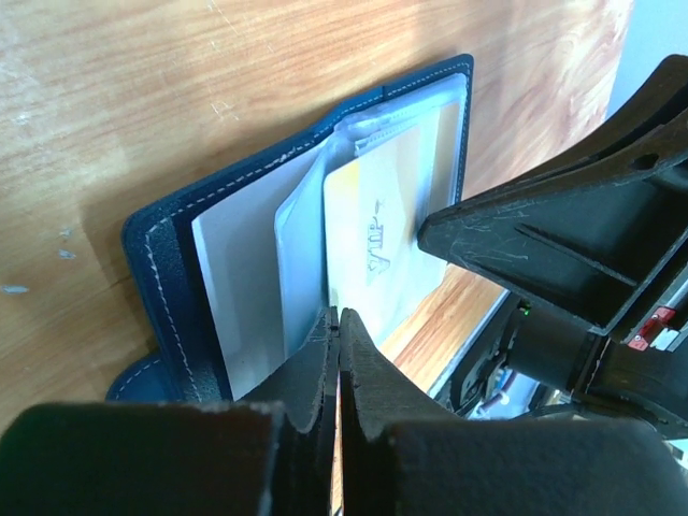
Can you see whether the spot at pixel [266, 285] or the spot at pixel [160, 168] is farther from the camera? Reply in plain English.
Of the spot at pixel [266, 285] and the spot at pixel [160, 168], the more distant from the viewpoint is the spot at pixel [266, 285].
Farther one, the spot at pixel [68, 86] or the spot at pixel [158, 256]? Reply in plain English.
Given the spot at pixel [68, 86] and the spot at pixel [158, 256], the farther one from the lens is the spot at pixel [158, 256].
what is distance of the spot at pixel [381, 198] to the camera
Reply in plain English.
Seen from the camera, the spot at pixel [381, 198] lies at a depth of 162 mm.
